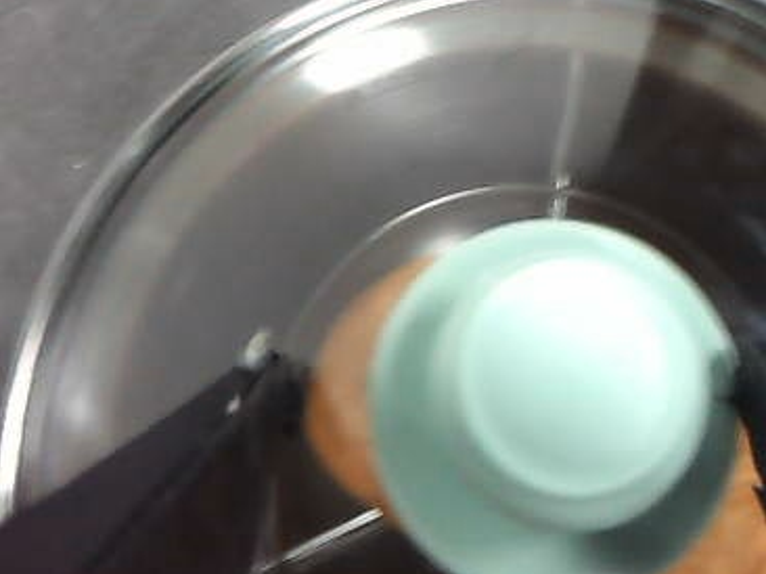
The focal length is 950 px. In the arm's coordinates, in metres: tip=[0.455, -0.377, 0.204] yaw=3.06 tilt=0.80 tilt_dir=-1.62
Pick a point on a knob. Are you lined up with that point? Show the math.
Knob: at (553, 380)
Spot straight below the gripper: (523, 378)
Error right in the image ~ 0.004 m
Error up in the image ~ -0.004 m
Image right, in the arm's axes = (cos(yaw), sin(yaw)) = (cos(3.06), sin(3.06)) = (-0.997, 0.082)
Image up, in the arm's axes = (-sin(yaw), cos(yaw)) = (-0.082, -0.997)
Move = error right * image right + error up * image up = 0.004 * (-0.997, 0.082) + (-0.004) * (-0.082, -0.997) = (-0.004, 0.004) m
Goal = tip + move = (0.455, -0.377) + (-0.004, 0.004) = (0.451, -0.373) m
Length of the move = sqrt((-0.004)**2 + 0.004**2) = 0.006 m
Lined up (within 0.02 m)? 0.006 < 0.02, so yes
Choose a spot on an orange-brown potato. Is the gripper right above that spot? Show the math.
Orange-brown potato: at (344, 369)
Spot straight below the gripper: (523, 378)
Error right in the image ~ -0.032 m
Error up in the image ~ 0.010 m
Image right, in the arm's axes = (cos(yaw), sin(yaw)) = (cos(3.06), sin(3.06)) = (-0.997, 0.082)
Image up, in the arm's axes = (-sin(yaw), cos(yaw)) = (-0.082, -0.997)
Move = error right * image right + error up * image up = -0.032 * (-0.997, 0.082) + 0.010 * (-0.082, -0.997) = (0.031, -0.013) m
Goal = tip + move = (0.455, -0.377) + (0.031, -0.013) = (0.486, -0.390) m
Length of the move = sqrt(0.031**2 + (-0.013)**2) = 0.034 m
Lined up (within 0.02 m)? 0.034 >= 0.02, so no
